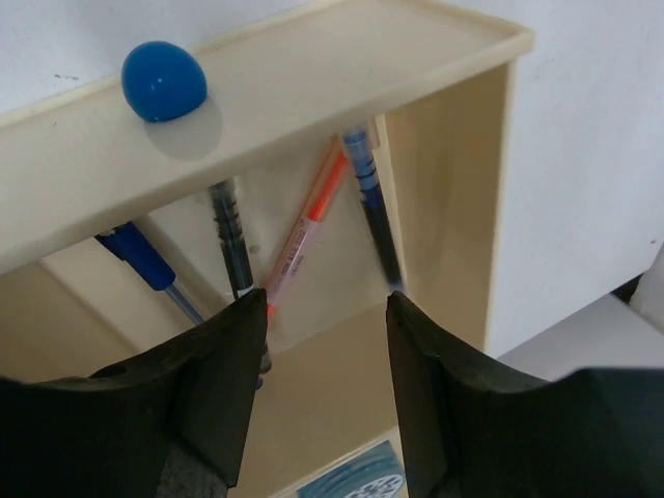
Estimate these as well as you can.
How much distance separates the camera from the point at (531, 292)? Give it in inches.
It's about 12.9 inches away.

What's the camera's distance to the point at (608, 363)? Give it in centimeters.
Maybe 41.3 centimeters.

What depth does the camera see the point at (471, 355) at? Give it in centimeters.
8.6 centimeters or so.

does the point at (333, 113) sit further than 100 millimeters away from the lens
no

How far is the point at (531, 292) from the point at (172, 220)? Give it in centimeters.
Estimated: 28.3 centimeters.

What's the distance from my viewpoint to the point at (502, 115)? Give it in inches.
3.9 inches or so.

